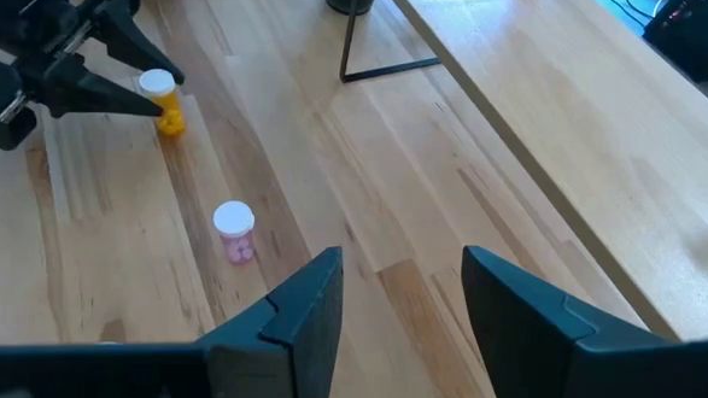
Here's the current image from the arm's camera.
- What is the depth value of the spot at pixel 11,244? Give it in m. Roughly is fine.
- 0.31 meters.
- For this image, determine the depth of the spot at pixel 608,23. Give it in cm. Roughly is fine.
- 34 centimeters.
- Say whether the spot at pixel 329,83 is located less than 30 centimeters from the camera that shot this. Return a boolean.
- False
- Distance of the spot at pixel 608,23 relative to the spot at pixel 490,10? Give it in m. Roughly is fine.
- 0.12 meters.
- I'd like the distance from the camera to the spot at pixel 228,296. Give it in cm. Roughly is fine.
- 31 centimeters.
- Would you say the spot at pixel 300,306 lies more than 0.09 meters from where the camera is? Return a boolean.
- False
